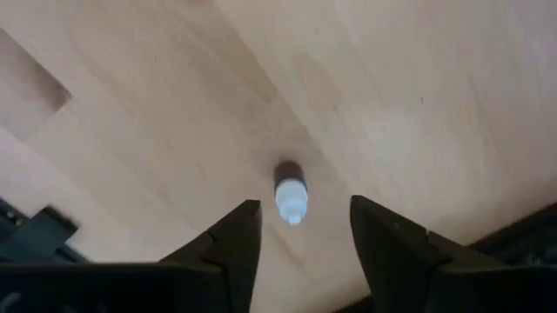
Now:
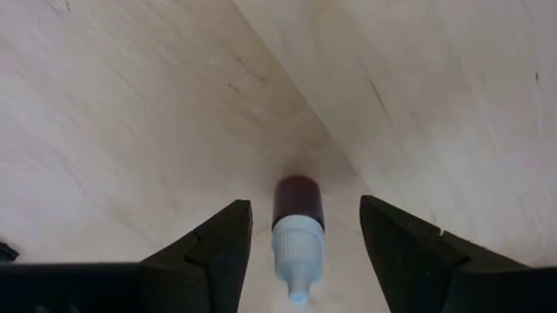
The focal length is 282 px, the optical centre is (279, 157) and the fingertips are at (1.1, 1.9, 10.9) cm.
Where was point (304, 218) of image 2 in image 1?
[294, 185]
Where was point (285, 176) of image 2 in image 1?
[280, 162]
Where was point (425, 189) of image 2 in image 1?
[371, 172]
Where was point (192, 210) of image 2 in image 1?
[218, 189]
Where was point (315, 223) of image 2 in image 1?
[301, 187]
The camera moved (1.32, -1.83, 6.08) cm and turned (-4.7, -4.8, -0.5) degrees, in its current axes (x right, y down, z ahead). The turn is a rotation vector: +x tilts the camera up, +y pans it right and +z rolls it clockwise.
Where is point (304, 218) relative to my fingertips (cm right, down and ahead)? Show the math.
In image 1: (294, 185)
Lens distortion: small
Corrected for the turn = (294, 185) rotated by (4.7, 4.8, 0.5) degrees = (318, 162)
Shift in y = 162 - 218 = -56 px
Pixels from centre = 162 - 157 = 5 px
Depth = (focal length * move down - pixels from centre * move ahead) / shift = (282 * (-1.83) - 5 * 6.08) / (-56) = (-516.06 - 30.4) / (-56) = -546.46 / (-56) = 9.8 cm
Right of the camera = (x - centre x) * depth / focal length = (304 - 279) * 9.8 / 282 = 0.9 cm
Down from the camera = (y - centre y) * depth / focal length = (218 - 157) * 9.8 / 282 = 2.1 cm
Offset = (right, down, depth) - fingertips = (0.9, 2.1, 9.8) - (1.1, 1.9, 10.9) = (-0.2, 0.2, -1.1) cm
Between the fingers? yes
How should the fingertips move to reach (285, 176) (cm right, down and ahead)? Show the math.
In image 1: (280, 162)
Lens distortion: small
Corrected for the turn = (280, 162) rotated by (4.7, 4.8, 0.5) degrees = (304, 139)
Shift in y = 139 - 176 = -37 px
Pixels from centre = 139 - 157 = -18 px
Depth = (focal length * move down - pixels from centre * move ahead) / shift = (282 * (-1.83) - (-18) * 6.08) / (-37) = (-516.06 - (-109.44)) / (-37) = -406.62 / (-37) = 11.0 cm
Right of the camera = (x - centre x) * depth / focal length = (285 - 279) * 11.0 / 282 = 0.2 cm
Down from the camera = (y - centre y) * depth / focal length = (176 - 157) * 11.0 / 282 = 0.7 cm
Offset = (right, down, depth) - fingertips = (0.2, 0.7, 11.0) - (1.1, 1.9, 10.9) = (-0.9, -1.2, 0.1) cm
Between the fingers? yes
